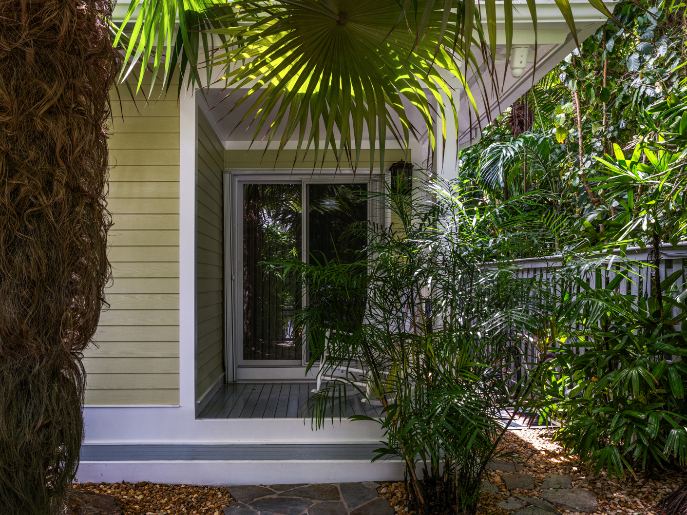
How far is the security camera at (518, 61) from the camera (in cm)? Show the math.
Edge pixels: (519, 45), (517, 77)
Actual size: about 19.6 cm
Size in pixels = sqrt((519 - 517)^2 + (77 - 45)^2) = 32 px
Focal length: about 490 px
Distance = focal length * actual size / size in pixels = 490 * 19.6 / 32 = 300.1 cm
